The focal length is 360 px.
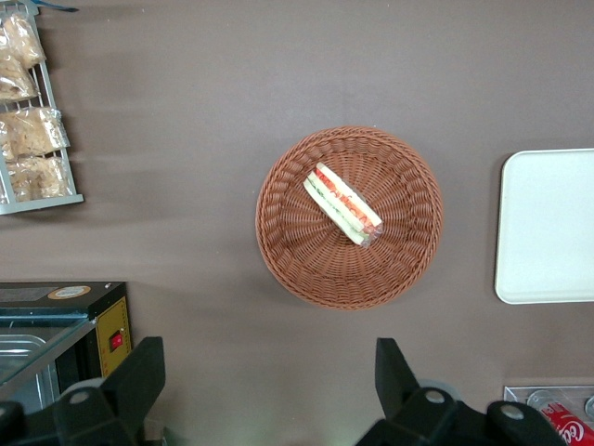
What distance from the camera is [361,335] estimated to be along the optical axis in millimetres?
660

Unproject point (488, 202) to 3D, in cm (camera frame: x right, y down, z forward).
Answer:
(32.2, -4.4, 61.0)

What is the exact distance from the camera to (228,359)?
674 millimetres

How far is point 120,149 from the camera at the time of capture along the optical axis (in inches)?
23.88

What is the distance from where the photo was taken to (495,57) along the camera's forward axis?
56.8 cm

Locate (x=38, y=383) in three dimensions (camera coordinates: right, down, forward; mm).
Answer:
(-400, 238, 549)

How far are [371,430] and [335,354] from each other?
2.018 feet

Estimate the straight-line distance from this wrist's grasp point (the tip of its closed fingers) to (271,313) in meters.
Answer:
0.50

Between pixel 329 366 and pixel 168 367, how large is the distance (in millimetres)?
304

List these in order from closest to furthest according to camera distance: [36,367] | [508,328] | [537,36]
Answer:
[36,367] → [537,36] → [508,328]

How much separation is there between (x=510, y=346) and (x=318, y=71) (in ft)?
1.95

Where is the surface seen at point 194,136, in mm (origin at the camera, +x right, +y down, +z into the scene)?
(-176, -153, 600)

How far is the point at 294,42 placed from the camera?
570mm

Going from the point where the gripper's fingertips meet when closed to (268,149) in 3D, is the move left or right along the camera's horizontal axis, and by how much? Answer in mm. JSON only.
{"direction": "left", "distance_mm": 39}

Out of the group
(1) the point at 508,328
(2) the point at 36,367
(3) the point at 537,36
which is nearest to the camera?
(2) the point at 36,367

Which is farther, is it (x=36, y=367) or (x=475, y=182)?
(x=475, y=182)

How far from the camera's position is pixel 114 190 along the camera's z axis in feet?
2.03

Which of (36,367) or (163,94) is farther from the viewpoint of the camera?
(163,94)

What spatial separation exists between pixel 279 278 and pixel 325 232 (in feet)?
0.36

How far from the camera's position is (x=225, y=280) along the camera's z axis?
64.5cm

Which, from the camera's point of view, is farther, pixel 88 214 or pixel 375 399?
pixel 375 399

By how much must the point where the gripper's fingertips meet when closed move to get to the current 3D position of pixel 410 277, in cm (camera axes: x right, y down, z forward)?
(19.2, 2.8, 41.9)

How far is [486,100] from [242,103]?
1.302 feet

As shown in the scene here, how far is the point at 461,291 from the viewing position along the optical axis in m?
0.64

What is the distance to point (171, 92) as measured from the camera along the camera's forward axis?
0.59 meters

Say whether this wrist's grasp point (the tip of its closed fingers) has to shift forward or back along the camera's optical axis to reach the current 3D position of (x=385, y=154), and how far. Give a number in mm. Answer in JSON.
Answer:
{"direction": "forward", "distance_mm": 402}

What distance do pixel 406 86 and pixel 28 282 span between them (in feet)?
2.44
